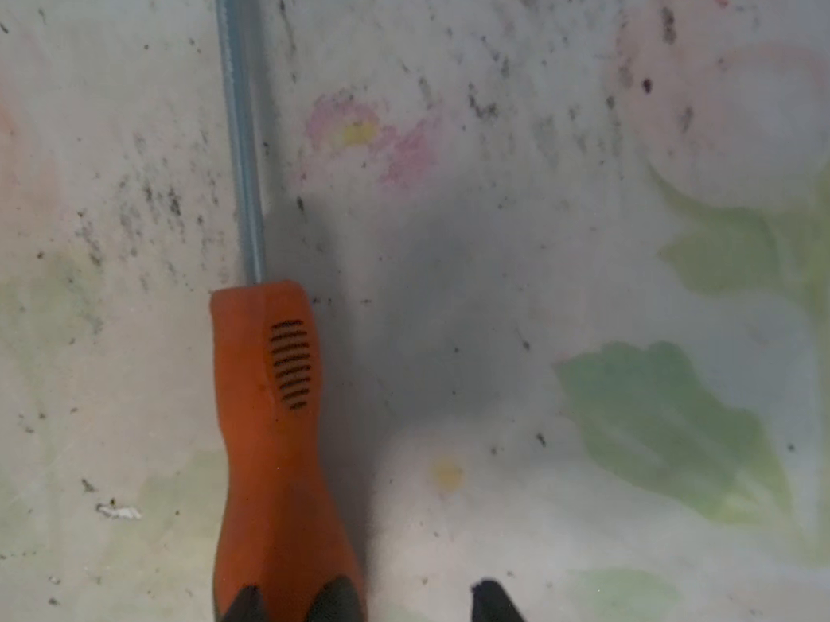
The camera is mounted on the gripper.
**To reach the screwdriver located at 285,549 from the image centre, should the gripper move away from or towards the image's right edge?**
Away from.

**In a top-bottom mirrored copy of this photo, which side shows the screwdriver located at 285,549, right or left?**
Left.

